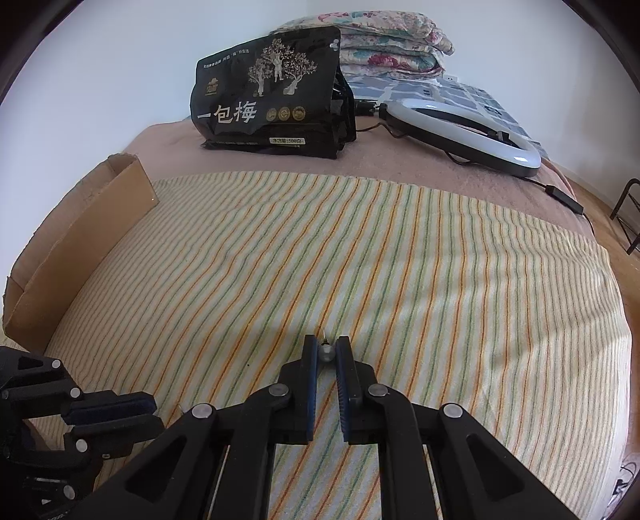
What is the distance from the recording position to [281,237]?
17.7 centimetres

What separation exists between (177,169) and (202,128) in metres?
0.07

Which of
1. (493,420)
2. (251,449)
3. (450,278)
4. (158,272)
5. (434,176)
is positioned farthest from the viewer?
(434,176)

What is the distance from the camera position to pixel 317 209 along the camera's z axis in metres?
0.19

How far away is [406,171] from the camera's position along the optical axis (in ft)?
0.75

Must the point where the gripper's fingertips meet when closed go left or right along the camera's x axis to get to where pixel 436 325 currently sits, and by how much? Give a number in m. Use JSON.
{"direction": "right", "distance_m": 0.064}

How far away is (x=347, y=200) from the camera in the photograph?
196 mm

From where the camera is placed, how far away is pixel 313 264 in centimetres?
15.9

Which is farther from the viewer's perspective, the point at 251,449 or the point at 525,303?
the point at 525,303

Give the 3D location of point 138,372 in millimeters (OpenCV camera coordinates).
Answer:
(-121, 63, 122)

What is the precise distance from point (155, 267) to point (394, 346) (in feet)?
0.63

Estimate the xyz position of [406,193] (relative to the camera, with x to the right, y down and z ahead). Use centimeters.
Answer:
(7.4, -7.2, 19.7)

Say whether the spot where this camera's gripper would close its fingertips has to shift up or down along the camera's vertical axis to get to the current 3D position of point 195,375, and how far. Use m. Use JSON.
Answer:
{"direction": "down", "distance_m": 0.020}

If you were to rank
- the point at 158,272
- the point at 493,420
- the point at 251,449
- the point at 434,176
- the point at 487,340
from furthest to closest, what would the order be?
the point at 434,176 > the point at 158,272 > the point at 487,340 > the point at 493,420 > the point at 251,449

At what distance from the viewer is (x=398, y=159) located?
243 mm

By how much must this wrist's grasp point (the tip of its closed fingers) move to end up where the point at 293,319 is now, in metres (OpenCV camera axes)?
(-0.017, -0.013, 0.009)

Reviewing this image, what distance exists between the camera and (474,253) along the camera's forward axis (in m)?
0.15

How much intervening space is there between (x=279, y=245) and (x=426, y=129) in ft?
0.75

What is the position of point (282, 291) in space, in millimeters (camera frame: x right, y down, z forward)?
(-24, 9, 150)

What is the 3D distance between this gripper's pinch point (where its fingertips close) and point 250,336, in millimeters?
42

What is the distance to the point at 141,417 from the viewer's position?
0.283 ft

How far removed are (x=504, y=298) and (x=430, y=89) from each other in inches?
33.73

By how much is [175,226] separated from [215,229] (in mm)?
52

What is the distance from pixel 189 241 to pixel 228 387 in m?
0.13

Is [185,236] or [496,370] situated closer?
[496,370]

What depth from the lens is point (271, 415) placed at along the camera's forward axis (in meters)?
0.07

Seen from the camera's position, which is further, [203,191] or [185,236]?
[203,191]
